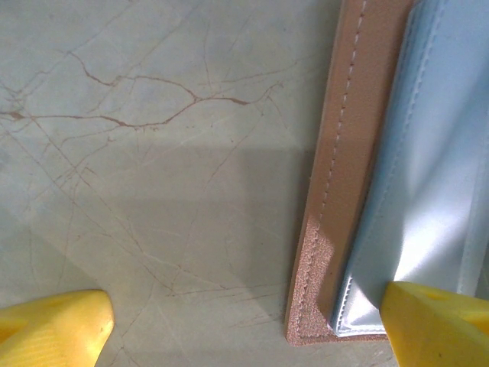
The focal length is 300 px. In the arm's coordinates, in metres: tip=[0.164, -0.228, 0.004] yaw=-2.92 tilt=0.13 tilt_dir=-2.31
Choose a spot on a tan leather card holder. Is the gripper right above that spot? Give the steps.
Tan leather card holder: pixel (370, 26)
Where the gripper would land: (242, 298)
Error right in the picture: about 0.027 m
Error up in the picture: about 0.074 m
Picture right, in the arm's axes = (cos(yaw), sin(yaw)) = (cos(-2.92), sin(-2.92)) = (-0.976, -0.220)
Picture up, in the arm's axes = (-sin(yaw), cos(yaw)) = (0.220, -0.976)
Move = error right * picture right + error up * picture up = 0.027 * (-0.976, -0.220) + 0.074 * (0.220, -0.976) = (-0.010, -0.078) m
Goal = tip + move = (0.164, -0.228) + (-0.010, -0.078) = (0.154, -0.306) m
Length of the move = sqrt((-0.010)^2 + (-0.078)^2) = 0.079 m
Lined up (within 0.02 m)? 0.079 >= 0.02, so no
